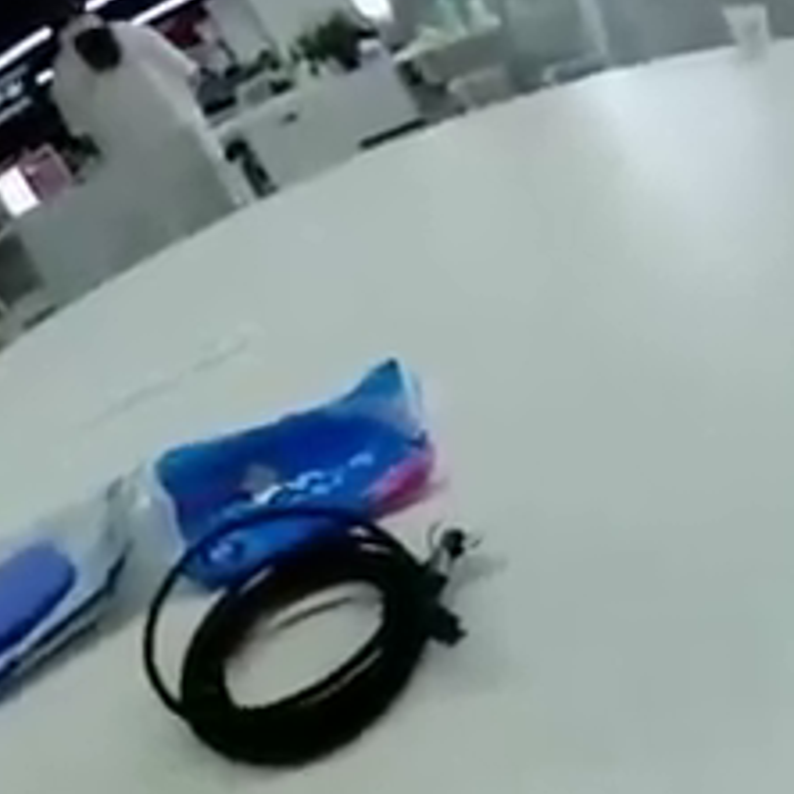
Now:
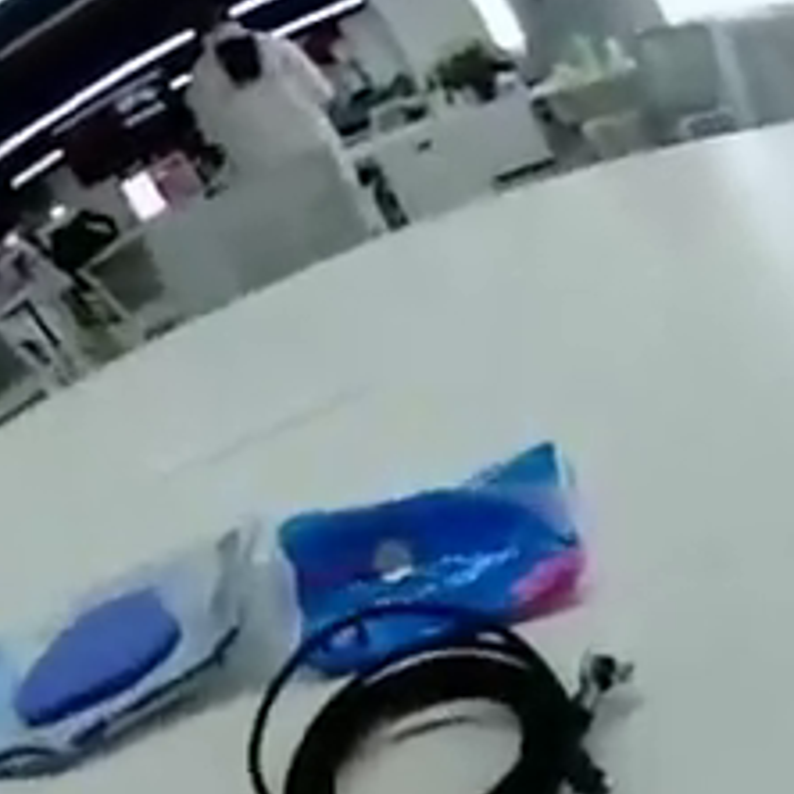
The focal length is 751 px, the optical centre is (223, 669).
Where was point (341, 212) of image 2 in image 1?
[209, 188]
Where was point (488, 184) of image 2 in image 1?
[354, 148]
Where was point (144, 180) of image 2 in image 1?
[15, 176]
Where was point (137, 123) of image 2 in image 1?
[3, 121]
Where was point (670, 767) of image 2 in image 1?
[523, 613]
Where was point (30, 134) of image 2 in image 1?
out of view
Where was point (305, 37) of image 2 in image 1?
[169, 21]
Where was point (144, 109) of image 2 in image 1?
[10, 106]
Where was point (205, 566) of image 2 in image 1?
[94, 513]
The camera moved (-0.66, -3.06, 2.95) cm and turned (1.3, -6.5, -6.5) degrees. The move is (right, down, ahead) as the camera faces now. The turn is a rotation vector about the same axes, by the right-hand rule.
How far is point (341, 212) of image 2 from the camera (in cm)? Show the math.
Same point in image 1: (209, 188)
Lens distortion: too large to triangulate
Depth by eye ≈ 119.5 cm
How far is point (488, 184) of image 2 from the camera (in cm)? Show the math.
Same point in image 1: (354, 148)
Lens distortion: too large to triangulate
Depth by eye ≈ 247.5 cm
